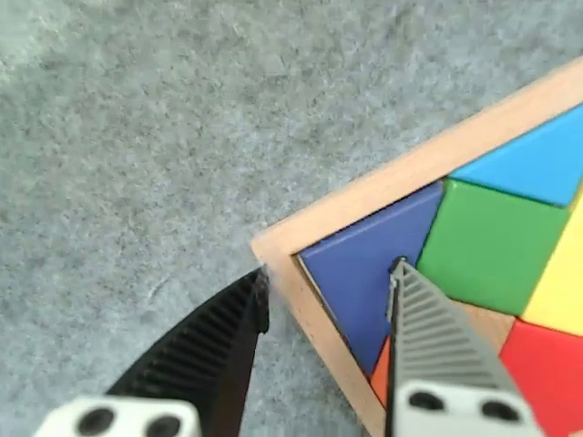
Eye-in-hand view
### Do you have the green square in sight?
yes

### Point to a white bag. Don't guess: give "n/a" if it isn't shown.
n/a

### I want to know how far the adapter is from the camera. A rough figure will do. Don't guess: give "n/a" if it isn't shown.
n/a

